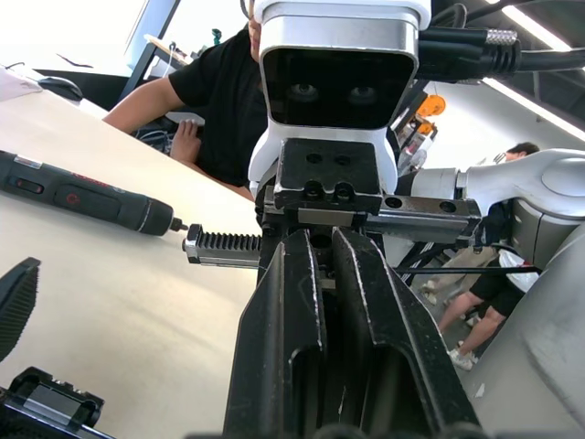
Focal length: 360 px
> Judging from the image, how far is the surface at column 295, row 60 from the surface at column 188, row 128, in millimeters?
909 millimeters
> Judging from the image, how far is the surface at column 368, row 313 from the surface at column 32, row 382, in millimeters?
133 millimeters
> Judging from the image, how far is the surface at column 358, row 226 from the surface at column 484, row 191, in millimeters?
205 millimeters
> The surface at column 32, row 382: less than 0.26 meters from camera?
yes
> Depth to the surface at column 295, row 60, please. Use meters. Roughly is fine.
0.09 meters
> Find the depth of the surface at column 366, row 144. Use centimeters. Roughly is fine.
13 centimeters
